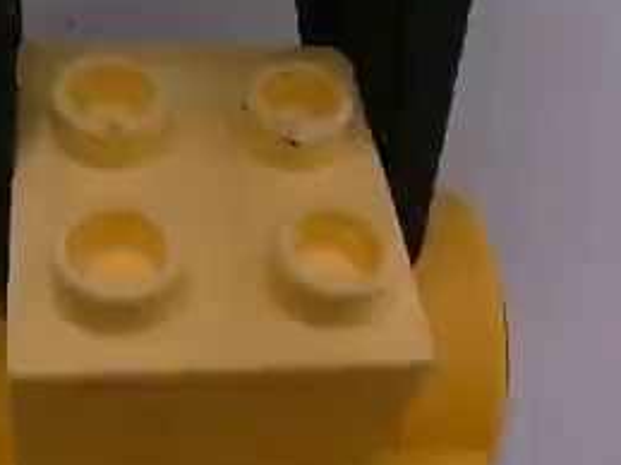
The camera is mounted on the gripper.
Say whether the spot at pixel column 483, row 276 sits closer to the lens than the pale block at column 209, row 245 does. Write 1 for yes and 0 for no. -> 0
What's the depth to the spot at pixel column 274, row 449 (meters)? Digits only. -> 0.080
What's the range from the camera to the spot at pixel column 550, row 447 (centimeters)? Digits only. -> 12.3
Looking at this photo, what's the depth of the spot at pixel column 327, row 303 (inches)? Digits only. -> 2.9
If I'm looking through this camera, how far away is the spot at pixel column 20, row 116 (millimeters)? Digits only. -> 83
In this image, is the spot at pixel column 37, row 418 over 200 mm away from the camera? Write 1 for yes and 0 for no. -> 0
